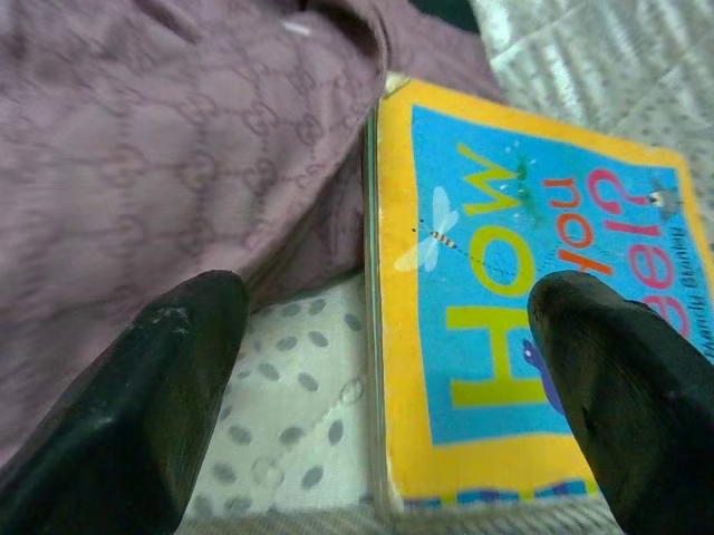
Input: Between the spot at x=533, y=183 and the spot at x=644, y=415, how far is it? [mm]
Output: 156
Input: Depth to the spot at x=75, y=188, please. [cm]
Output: 10.1
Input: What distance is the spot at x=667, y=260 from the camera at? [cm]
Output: 21.5
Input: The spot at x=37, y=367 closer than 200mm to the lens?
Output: Yes
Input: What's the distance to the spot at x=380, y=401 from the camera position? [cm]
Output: 14.8
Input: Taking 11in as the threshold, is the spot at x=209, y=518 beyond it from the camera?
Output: No
